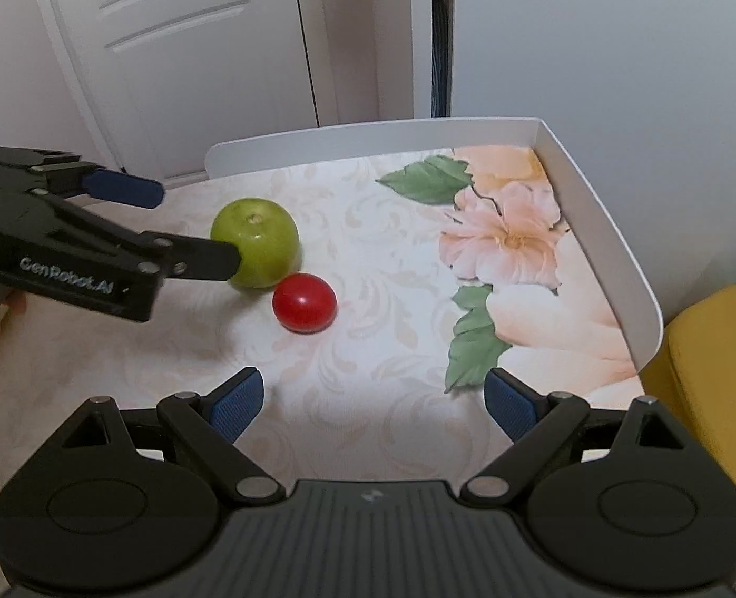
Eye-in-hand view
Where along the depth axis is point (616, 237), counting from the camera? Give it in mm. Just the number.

187

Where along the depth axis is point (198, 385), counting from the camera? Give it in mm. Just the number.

197

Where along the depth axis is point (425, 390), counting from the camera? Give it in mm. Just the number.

188

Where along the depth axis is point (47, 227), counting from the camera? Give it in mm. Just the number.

99

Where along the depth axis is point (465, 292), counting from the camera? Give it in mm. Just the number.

221

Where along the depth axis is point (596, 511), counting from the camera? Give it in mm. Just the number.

47

